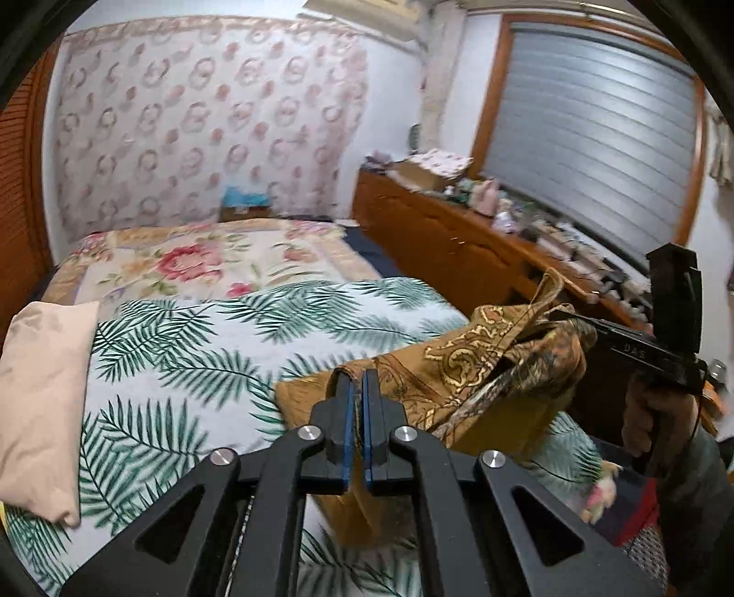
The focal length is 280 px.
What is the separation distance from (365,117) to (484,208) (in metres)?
1.129

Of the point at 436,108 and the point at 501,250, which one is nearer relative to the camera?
the point at 501,250

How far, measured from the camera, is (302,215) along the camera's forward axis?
2.001 metres

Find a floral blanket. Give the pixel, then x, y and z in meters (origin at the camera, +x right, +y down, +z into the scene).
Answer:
(183,261), at (-0.629, -0.171, 0.873)

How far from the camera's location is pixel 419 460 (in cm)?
6.7

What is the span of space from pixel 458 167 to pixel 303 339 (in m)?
1.765

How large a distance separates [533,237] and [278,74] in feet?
6.150

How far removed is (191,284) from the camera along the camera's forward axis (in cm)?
77.6

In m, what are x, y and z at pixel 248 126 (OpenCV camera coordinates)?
(-0.715, -1.186, 1.466)

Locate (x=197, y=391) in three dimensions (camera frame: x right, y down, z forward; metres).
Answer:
(-0.156, 0.079, 0.234)

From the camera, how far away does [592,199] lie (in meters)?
1.089

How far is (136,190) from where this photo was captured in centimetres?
129.1

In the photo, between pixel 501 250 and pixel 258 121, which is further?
pixel 258 121

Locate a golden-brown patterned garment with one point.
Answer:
(463, 372)

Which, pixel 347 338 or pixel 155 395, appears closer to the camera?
pixel 155 395

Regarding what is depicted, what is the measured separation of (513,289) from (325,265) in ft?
2.826

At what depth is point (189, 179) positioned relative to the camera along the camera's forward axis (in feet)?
4.808

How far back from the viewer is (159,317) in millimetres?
294

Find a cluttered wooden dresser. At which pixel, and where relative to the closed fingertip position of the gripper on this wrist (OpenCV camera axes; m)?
(440, 239), offset (0.455, -0.425, 1.389)

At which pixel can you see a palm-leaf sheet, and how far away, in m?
(197, 349), 0.274 m

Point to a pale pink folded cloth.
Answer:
(41,403)

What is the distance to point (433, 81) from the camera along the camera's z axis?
1545 millimetres
